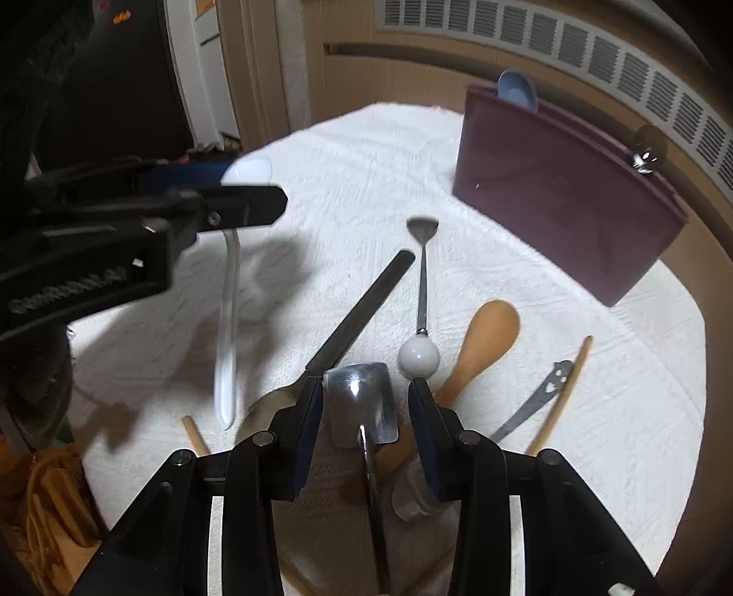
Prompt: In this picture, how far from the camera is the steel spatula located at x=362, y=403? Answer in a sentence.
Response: In this image, the depth of the steel spatula located at x=362, y=403 is roughly 11.5 cm.

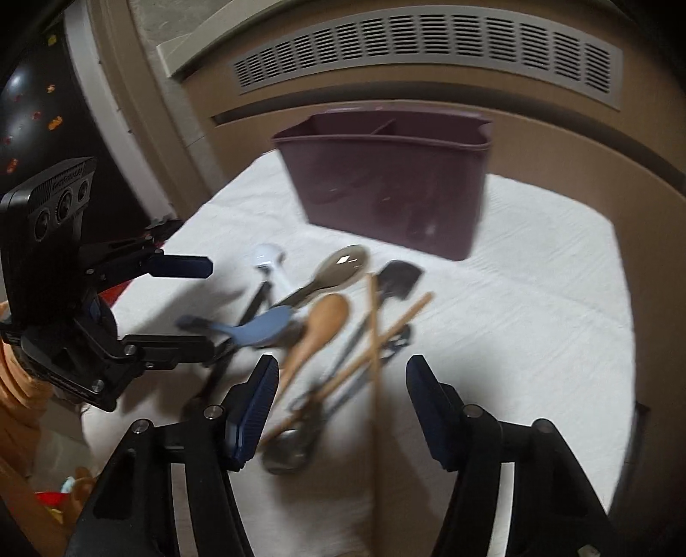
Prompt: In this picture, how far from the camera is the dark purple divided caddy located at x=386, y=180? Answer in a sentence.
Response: In this image, the depth of the dark purple divided caddy located at x=386, y=180 is roughly 18.3 cm.

